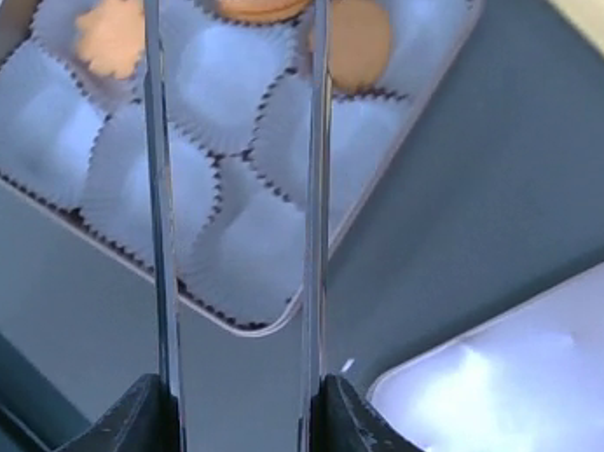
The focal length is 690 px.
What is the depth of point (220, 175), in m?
0.321
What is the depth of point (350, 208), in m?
0.321
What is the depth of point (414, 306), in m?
0.338
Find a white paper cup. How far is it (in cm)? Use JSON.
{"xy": [32, 123], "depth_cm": 35.4}
